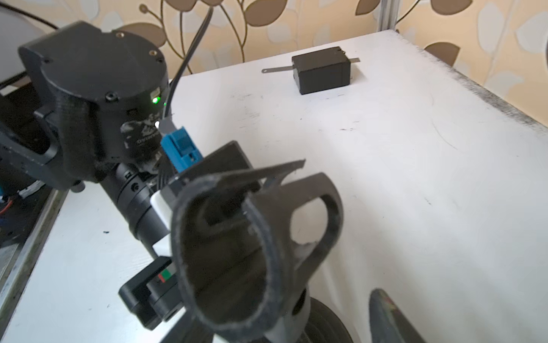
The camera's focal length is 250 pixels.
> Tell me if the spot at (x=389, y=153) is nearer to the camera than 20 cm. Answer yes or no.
No.
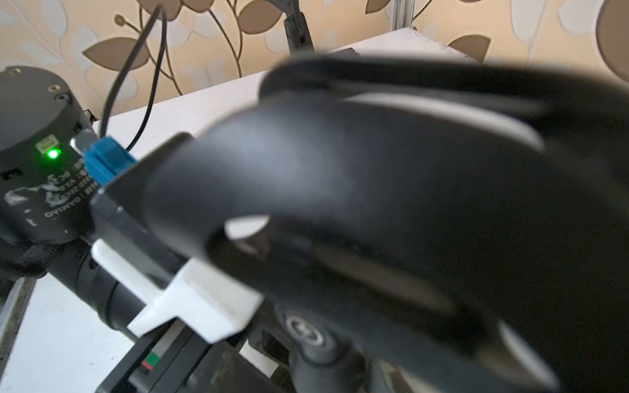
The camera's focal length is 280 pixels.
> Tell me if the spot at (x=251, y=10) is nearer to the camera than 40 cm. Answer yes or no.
No.
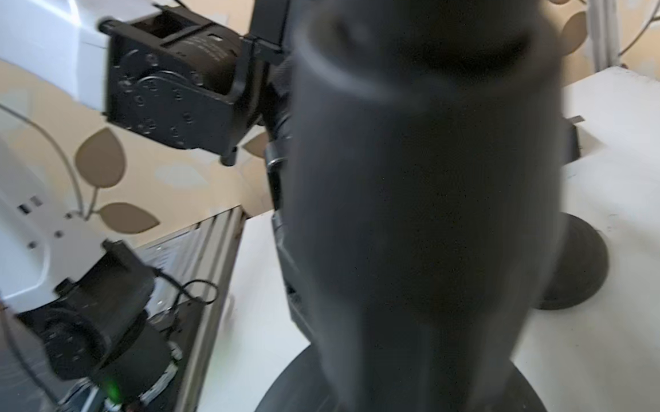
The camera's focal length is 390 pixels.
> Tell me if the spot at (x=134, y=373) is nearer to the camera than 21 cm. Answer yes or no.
No.
